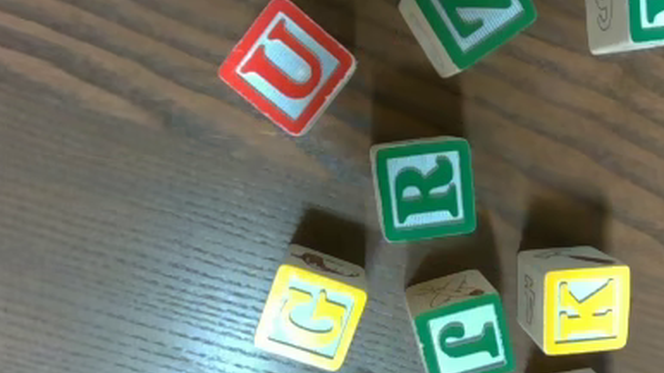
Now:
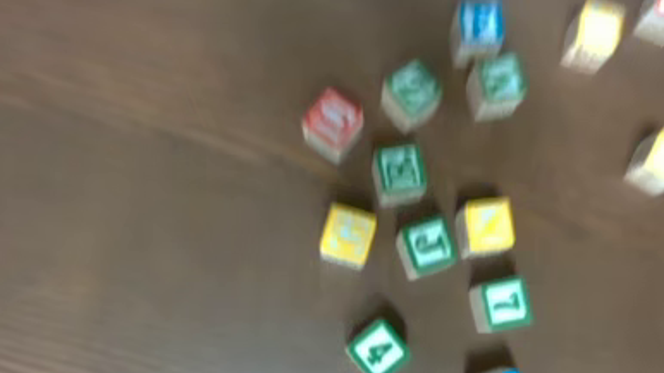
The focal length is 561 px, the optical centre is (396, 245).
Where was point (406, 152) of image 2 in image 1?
[443, 151]
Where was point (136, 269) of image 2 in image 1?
out of view
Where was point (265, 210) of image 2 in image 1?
[161, 224]
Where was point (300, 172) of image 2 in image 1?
[227, 152]
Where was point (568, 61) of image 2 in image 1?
out of view
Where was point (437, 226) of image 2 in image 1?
[487, 306]
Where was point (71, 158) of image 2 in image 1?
out of view
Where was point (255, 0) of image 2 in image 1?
out of view
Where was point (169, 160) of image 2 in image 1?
out of view
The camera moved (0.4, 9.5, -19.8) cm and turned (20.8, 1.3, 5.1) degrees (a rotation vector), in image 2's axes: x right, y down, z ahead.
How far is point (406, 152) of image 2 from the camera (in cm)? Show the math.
In image 1: (443, 151)
Lens distortion: small
With the camera's turn undone = (443, 151) rotated by (-20.8, -1.3, -5.1) degrees = (431, 353)
Disparity in y = 353 - 152 = 201 px
Pixels from centre = 353 - 245 = 108 px
Depth = (focal length * move down - pixels from centre * move ahead) / disparity = (561 * 9.5 - 108 * (-19.8)) / 201 = (5329.5 - (-2138.4)) / 201 = 7467.9 / 201 = 37.2 cm
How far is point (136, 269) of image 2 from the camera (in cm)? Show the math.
In image 1: out of view, so can't triangulate
Depth by eye ≈ 36.8 cm
